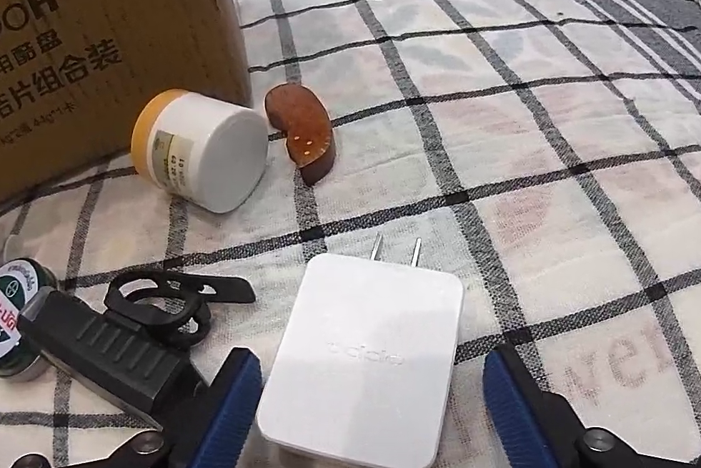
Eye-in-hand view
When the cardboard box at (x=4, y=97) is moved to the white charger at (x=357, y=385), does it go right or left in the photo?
right
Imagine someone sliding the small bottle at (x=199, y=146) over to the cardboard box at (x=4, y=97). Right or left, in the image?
left
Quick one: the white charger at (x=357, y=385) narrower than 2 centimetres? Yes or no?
no
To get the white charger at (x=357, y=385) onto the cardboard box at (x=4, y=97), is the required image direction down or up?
up
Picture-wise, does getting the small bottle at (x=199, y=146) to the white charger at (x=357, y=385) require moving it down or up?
down
